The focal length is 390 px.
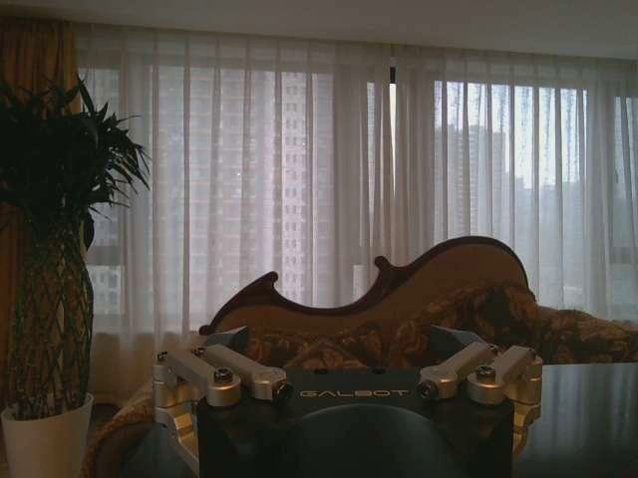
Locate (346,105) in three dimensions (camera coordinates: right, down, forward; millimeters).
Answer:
(180, -928, 2623)

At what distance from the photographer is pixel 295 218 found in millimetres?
2575

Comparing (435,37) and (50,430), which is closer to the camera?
(50,430)

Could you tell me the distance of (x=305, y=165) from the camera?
8.478 feet

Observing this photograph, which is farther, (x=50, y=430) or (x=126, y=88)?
(x=126, y=88)

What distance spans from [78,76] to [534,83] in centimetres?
304.3

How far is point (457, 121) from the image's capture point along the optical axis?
9.003ft

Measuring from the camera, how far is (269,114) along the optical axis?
2.553m

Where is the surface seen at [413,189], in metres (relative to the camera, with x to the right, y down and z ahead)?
(0.643, -0.372, 2.699)

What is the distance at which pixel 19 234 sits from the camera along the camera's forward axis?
7.084ft

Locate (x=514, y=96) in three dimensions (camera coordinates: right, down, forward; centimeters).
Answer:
(140.1, -106.0, 279.4)

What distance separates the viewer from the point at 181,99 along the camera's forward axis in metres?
2.487

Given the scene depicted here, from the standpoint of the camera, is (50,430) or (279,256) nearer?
(50,430)

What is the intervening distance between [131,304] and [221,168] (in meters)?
1.029

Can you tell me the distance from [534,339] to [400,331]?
0.603m

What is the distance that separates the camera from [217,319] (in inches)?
74.76

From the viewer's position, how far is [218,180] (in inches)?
98.90

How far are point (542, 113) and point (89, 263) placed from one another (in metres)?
3.253

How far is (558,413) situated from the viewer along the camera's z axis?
54.3 centimetres

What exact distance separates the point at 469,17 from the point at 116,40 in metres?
2.110

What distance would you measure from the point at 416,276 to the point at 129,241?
175.9cm
